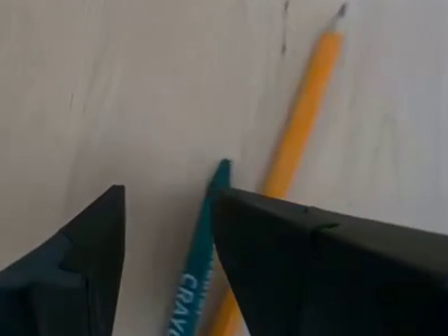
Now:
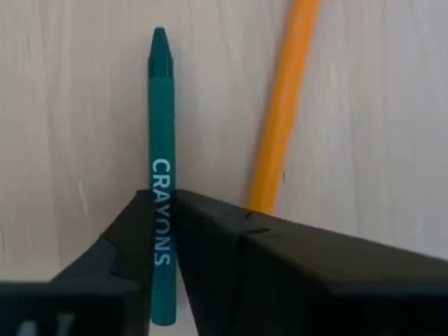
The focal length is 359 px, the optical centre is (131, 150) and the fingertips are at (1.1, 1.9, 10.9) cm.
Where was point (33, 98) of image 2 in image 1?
[63, 150]
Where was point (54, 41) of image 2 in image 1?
[95, 106]
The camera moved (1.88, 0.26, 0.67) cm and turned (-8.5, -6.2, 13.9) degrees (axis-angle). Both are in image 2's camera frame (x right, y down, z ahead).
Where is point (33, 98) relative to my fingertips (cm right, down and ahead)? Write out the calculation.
Match in image 1: (63, 150)
Lens distortion: small
Without the rotation = (63, 150) rotated by (8.5, 6.2, -13.9) degrees = (97, 109)
Disparity in x = 97 - 33 = 64 px
Pixels from centre = 97 - 131 = -34 px
Depth = (focal length * move right - pixels from centre * move ahead) / disparity = (359 * 1.88 - (-34) * 0.67) / 64 = (674.92 - (-22.78)) / 64 = 697.7 / 64 = 10.9 cm
Right of the camera = (x - centre x) * depth / focal length = (33 - 131) * 10.9 / 359 = -3.0 cm
Down from the camera = (y - centre y) * depth / focal length = (98 - 150) * 10.9 / 359 = -1.6 cm
From the fingertips = (right, down, depth) - fingertips = (-3.0, -1.6, 10.9) - (1.1, 1.9, 10.9) = (-4.1, -3.5, 0.0) cm
Would closing now pinch that exact spot? no
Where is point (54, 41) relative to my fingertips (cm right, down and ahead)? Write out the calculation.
Match in image 1: (95, 106)
Lens distortion: small
Without the rotation = (95, 106) rotated by (8.5, 6.2, -13.9) degrees = (117, 57)
Disparity in x = 117 - 54 = 63 px
Pixels from centre = 117 - 131 = -14 px
Depth = (focal length * move right - pixels from centre * move ahead) / disparity = (359 * 1.88 - (-14) * 0.67) / 63 = (674.92 - (-9.38)) / 63 = 684.3 / 63 = 10.9 cm
Right of the camera = (x - centre x) * depth / focal length = (54 - 131) * 10.9 / 359 = -2.3 cm
Down from the camera = (y - centre y) * depth / focal length = (41 - 150) * 10.9 / 359 = -3.3 cm
From the fingertips = (right, down, depth) - fingertips = (-2.3, -3.3, 10.9) - (1.1, 1.9, 10.9) = (-3.4, -5.2, 0.0) cm
Would closing now pinch that exact spot? no
